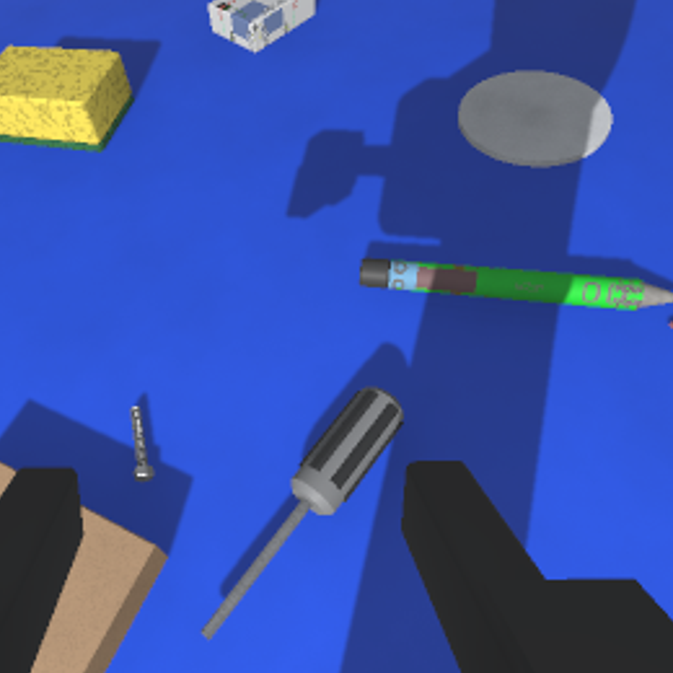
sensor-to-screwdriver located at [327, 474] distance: 24.0 cm
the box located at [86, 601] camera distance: 21.1 cm
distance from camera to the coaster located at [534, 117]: 38.6 cm
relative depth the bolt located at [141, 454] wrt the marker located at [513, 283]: -4.4 cm
